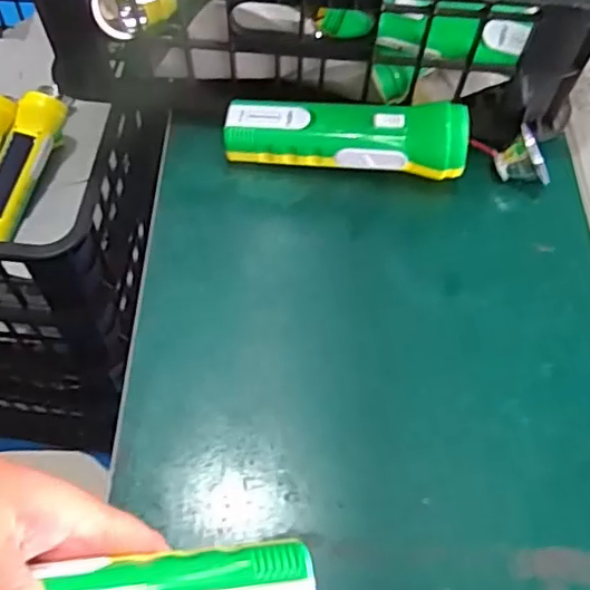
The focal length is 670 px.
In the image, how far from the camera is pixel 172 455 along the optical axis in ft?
1.286

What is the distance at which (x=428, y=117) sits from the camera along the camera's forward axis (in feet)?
1.461

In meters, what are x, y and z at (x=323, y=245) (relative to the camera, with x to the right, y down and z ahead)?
(0.018, -0.036, 0.448)

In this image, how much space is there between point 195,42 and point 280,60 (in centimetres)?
6.1

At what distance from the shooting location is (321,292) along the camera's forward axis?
1.422 ft

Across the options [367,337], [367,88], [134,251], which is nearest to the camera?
[367,337]

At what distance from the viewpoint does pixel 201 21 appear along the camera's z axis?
17.21 inches

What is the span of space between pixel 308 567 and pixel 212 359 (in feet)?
0.525

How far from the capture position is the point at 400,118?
0.446 meters

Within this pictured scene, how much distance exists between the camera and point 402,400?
0.408 metres

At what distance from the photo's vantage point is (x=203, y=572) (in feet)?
0.899

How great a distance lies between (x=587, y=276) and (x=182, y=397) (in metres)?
0.268

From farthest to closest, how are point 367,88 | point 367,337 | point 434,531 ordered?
1. point 367,88
2. point 367,337
3. point 434,531

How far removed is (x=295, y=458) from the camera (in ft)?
1.292

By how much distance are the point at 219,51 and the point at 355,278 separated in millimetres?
183

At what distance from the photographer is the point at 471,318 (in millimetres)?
430

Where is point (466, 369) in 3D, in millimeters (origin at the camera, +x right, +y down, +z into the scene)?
(100, 40, 418)

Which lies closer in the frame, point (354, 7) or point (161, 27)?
point (354, 7)

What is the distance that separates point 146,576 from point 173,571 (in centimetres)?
1.0

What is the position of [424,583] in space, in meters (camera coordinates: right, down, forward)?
(0.063, 0.141, 0.371)

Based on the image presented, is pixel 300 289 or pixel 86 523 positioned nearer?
pixel 86 523

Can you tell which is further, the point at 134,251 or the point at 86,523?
the point at 134,251

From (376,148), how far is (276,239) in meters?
0.091
